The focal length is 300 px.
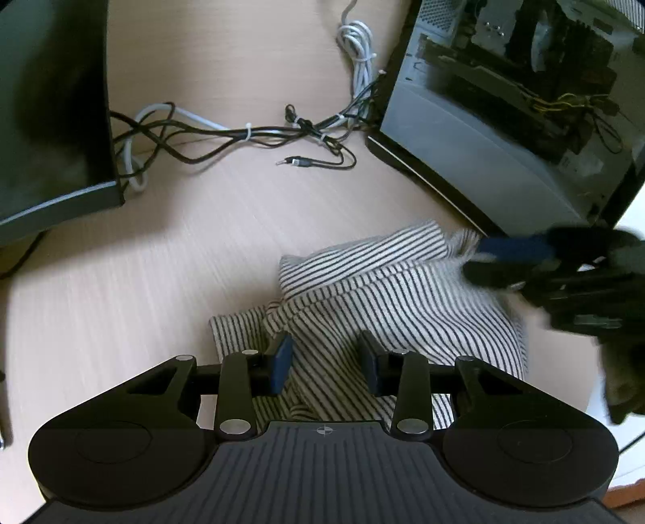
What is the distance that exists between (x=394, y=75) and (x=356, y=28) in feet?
0.29

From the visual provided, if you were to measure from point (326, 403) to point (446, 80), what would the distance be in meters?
0.42

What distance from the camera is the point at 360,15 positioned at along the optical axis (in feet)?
1.05

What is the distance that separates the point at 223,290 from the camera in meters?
0.22

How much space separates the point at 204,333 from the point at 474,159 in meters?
0.34

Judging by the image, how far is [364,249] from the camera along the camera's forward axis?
0.19m

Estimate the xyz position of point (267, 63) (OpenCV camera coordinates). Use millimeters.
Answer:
(-73, -269, 329)

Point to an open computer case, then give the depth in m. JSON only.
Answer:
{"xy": [504, 101], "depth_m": 0.279}

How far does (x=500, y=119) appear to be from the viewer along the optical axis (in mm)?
308

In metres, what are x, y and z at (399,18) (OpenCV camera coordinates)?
(0.119, -0.388, 0.341)

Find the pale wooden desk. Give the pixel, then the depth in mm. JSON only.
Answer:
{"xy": [141, 282], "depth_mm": 210}

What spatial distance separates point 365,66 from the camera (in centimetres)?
38.1

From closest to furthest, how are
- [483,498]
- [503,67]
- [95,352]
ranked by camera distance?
[483,498]
[95,352]
[503,67]

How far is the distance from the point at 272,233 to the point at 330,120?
0.791 ft

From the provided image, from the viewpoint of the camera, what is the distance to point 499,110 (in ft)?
0.98

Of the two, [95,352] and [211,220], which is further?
[211,220]

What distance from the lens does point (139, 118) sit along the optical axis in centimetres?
22.9

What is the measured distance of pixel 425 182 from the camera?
1.349 ft

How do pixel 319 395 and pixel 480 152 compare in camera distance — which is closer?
pixel 319 395

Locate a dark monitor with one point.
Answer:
(48, 113)
